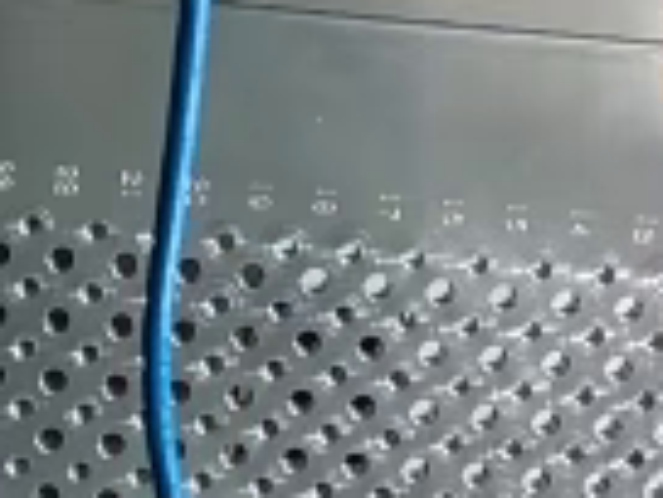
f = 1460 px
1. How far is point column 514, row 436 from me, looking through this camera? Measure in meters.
Somewhere near 0.476m.
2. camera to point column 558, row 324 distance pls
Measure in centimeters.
The depth is 46.9cm.
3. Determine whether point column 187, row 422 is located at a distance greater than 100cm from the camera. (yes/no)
No
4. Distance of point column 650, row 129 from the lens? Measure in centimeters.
Estimated at 45.8cm.
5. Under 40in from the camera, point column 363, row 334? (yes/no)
Yes
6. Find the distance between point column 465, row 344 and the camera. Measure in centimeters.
It's 46.8cm away.
